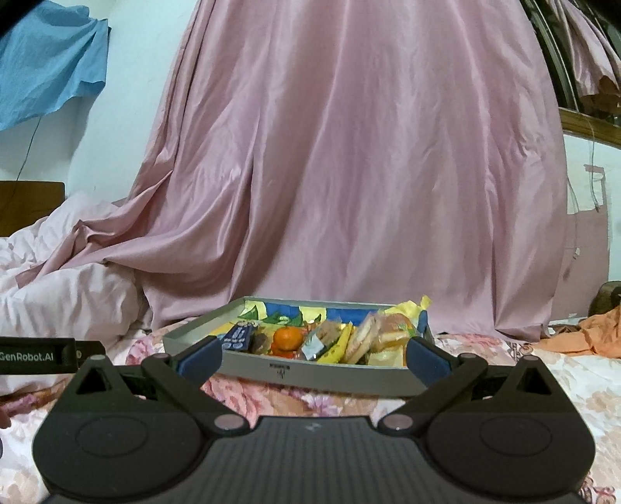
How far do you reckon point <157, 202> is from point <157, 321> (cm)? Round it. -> 29
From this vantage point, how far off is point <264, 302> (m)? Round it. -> 0.57
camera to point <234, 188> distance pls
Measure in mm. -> 593
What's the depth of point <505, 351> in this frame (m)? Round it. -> 0.34
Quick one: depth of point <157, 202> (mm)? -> 607
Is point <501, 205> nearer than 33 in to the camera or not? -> Yes.
